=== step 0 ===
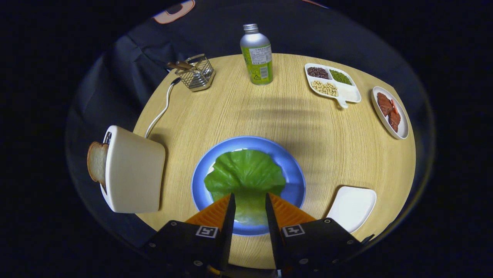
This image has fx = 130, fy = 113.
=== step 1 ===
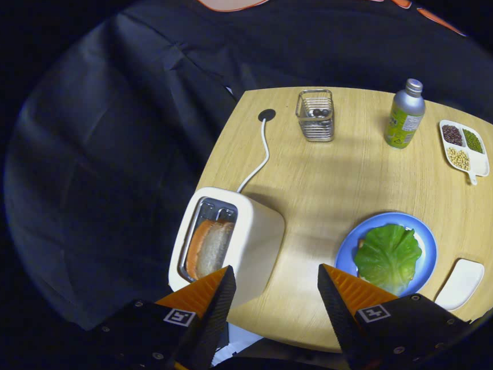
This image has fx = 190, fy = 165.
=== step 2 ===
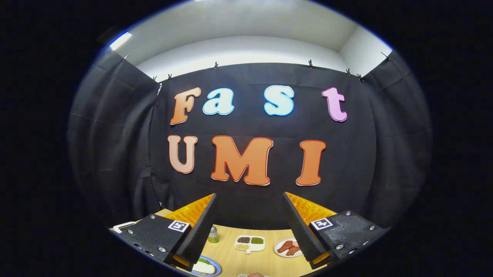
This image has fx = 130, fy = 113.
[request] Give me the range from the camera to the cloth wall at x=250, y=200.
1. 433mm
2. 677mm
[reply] 2. 677mm
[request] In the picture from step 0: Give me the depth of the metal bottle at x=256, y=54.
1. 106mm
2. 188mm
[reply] 2. 188mm
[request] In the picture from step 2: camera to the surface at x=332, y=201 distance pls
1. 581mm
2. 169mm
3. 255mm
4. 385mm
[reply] 1. 581mm
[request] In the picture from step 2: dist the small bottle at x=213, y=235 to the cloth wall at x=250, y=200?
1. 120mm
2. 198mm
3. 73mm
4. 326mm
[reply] 4. 326mm
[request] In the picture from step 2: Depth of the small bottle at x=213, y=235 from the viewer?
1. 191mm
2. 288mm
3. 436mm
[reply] 3. 436mm
